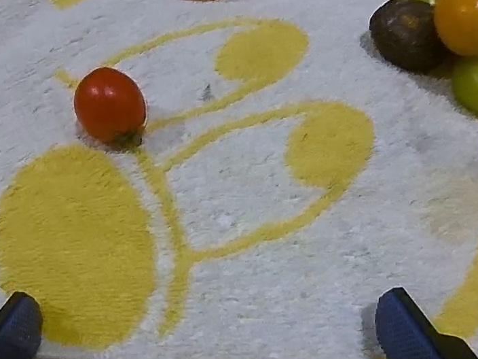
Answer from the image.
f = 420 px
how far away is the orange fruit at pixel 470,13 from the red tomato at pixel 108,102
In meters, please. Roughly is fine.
Roughly 0.16 m.

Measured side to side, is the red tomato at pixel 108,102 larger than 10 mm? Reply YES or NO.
YES

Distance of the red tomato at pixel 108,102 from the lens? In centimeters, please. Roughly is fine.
Close to 14 cm.

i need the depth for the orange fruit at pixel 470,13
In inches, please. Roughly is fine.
It's 6 in away.

